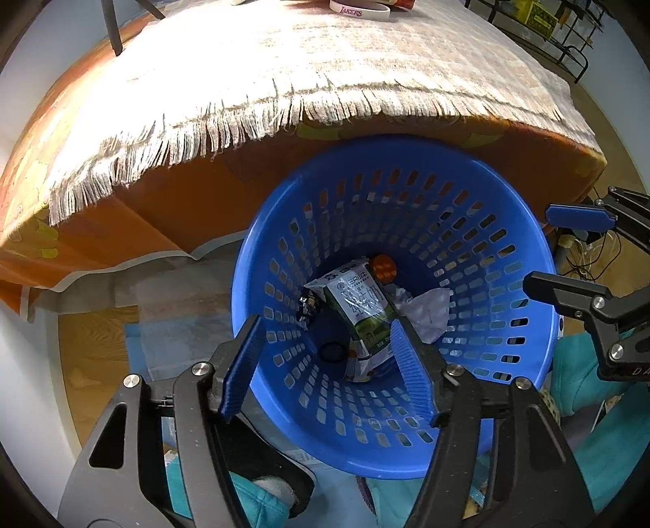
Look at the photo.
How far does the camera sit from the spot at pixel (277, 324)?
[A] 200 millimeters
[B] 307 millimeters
A
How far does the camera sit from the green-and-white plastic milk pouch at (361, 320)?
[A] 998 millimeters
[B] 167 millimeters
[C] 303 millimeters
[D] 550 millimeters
C
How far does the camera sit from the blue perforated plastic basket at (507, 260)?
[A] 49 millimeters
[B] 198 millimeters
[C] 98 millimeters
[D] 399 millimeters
B
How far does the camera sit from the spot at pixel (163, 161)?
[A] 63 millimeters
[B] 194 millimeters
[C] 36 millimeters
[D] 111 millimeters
D
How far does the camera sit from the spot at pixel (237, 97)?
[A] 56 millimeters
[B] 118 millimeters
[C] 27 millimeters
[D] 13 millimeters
B
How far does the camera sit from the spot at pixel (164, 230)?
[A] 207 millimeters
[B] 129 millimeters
A
